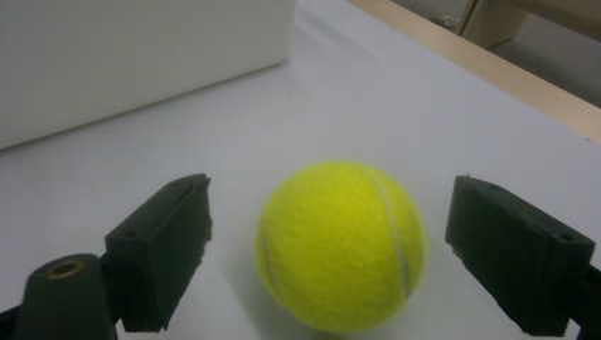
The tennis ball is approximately 6.0 cm in width.
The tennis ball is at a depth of 9.7 cm.
